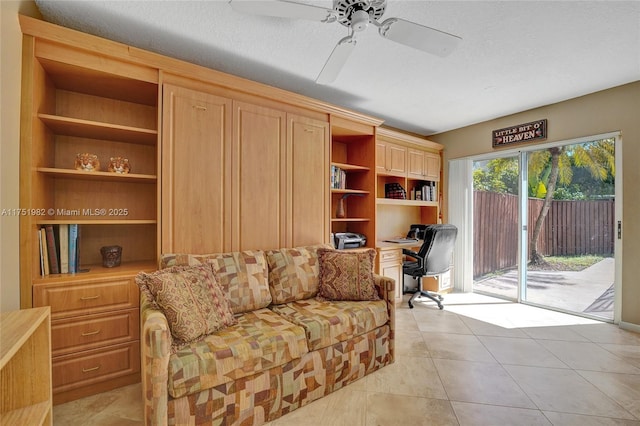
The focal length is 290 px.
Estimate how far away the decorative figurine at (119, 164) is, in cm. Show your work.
Edge pixels: (108, 165), (130, 165)
Actual size ~ 17.0 cm
Size in pixels = 130 - 108 = 22 px
Depth = focal length * actual size / size in pixels = 290 * 17.0 / 22 = 224.1 cm
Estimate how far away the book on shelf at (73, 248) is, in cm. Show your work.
Edge pixels: (73, 224), (72, 273)
Actual size ~ 34.6 cm
Size in pixels = sqrt((73 - 72)**2 + (273 - 224)**2) = 49 px
Depth = focal length * actual size / size in pixels = 290 * 34.6 / 49 = 204.8 cm
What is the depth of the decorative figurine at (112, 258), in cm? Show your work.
Edge pixels: (111, 245), (111, 268)
Actual size ~ 17.4 cm
Size in pixels = 268 - 245 = 23 px
Depth = focal length * actual size / size in pixels = 290 * 17.4 / 23 = 219.4 cm
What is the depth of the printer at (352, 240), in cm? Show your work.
Edge pixels: (333, 241), (366, 239)
Actual size ~ 39.3 cm
Size in pixels = sqrt((366 - 333)**2 + (241 - 239)**2) = 33 px
Depth = focal length * actual size / size in pixels = 290 * 39.3 / 33 = 345.4 cm
